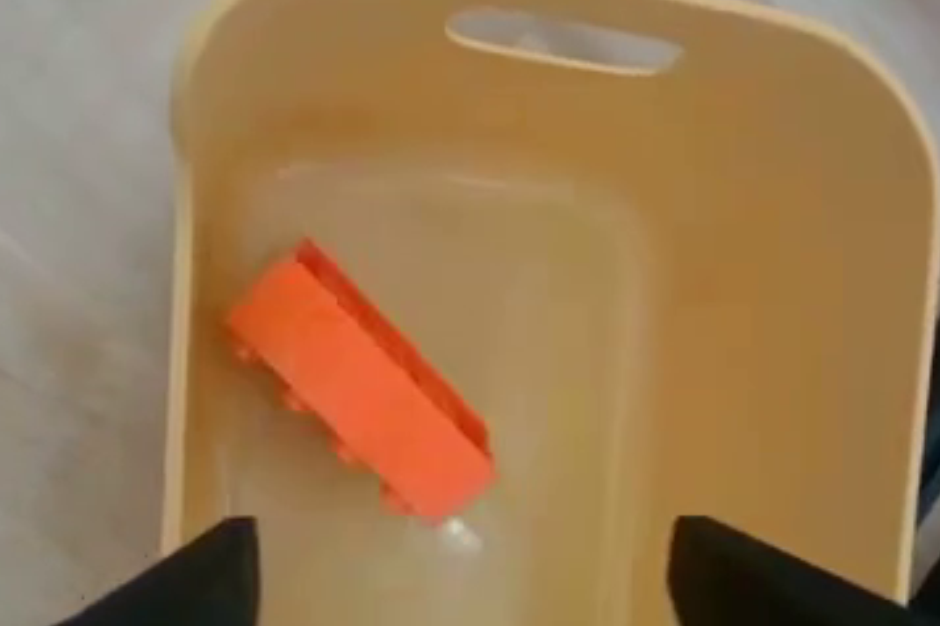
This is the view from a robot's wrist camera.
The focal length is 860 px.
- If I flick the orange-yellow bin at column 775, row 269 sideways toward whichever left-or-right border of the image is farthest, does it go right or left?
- Left.
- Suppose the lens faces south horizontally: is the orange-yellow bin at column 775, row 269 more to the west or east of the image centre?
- West.
